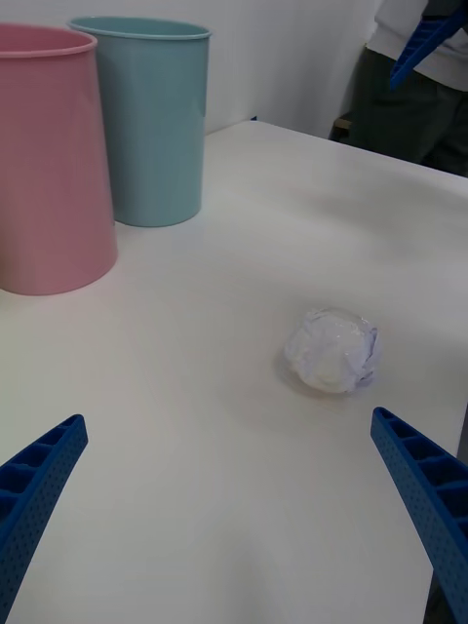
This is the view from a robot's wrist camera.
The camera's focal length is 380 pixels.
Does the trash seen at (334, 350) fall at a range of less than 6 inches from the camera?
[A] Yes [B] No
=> B
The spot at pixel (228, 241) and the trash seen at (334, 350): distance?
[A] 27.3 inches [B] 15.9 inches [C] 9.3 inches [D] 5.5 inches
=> C
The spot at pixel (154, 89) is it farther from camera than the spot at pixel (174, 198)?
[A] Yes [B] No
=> B
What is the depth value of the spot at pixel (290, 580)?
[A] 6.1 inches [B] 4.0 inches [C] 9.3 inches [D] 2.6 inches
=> C
